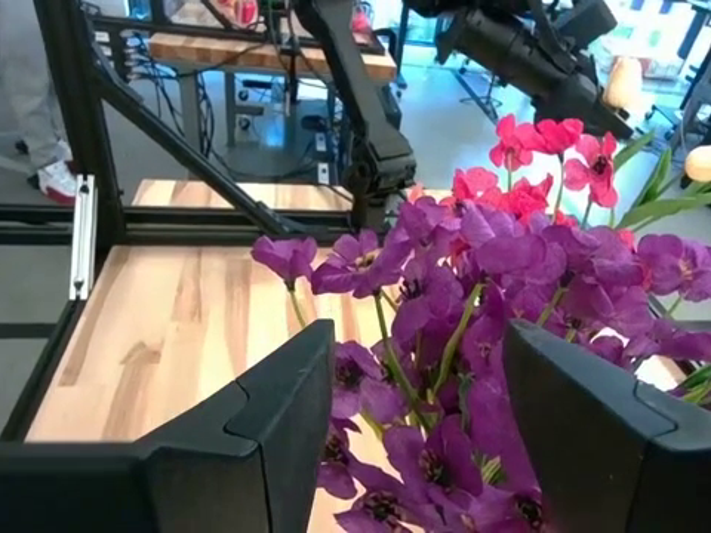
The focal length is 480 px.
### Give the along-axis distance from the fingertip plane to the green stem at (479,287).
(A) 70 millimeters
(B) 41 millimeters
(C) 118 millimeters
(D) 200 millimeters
B

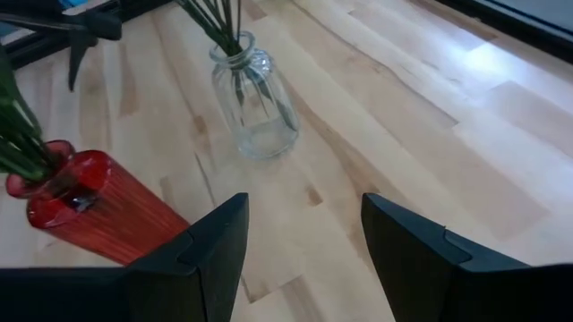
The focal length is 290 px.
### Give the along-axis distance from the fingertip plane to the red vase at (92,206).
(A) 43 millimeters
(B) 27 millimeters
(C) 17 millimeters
A

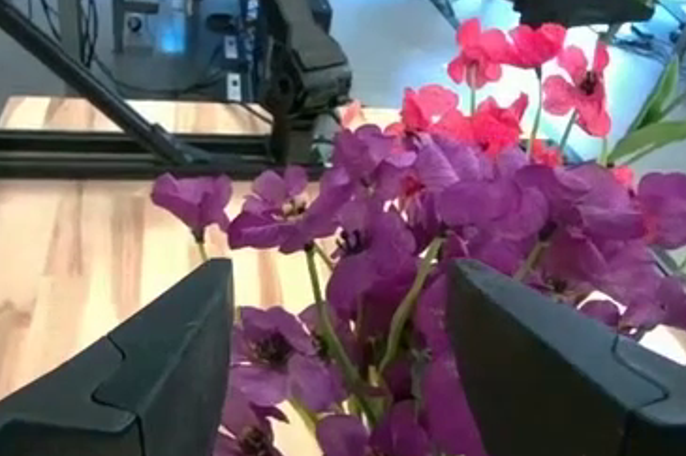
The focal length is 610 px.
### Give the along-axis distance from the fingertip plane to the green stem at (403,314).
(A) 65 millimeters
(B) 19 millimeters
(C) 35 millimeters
C

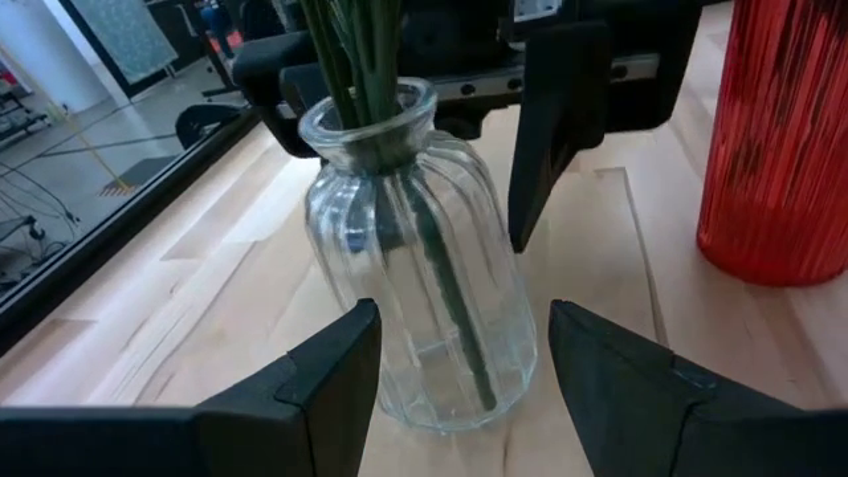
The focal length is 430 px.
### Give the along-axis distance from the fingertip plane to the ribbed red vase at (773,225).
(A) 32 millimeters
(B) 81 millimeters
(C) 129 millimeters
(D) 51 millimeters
D

